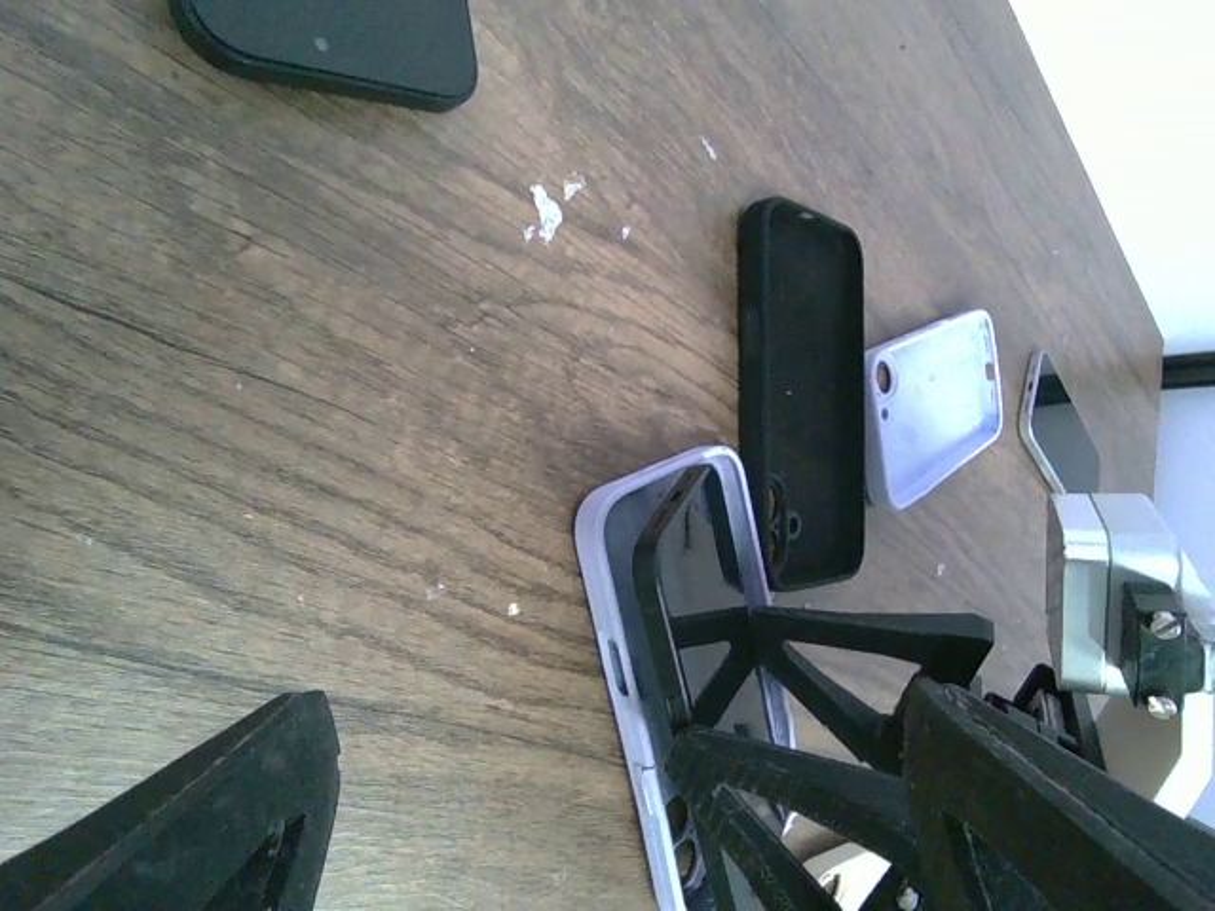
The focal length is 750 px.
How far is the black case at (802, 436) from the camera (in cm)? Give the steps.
Physical span: about 15.2 cm
Opposite edges: (802, 207), (802, 587)
Span in the image = 587 - 207 = 380 px
Distance from the camera = focal length * physical span / span in the image = 750 * 15.2 / 380 = 30.0 cm
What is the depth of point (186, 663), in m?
0.153
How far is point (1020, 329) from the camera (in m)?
0.495
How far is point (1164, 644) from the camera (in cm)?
16.0
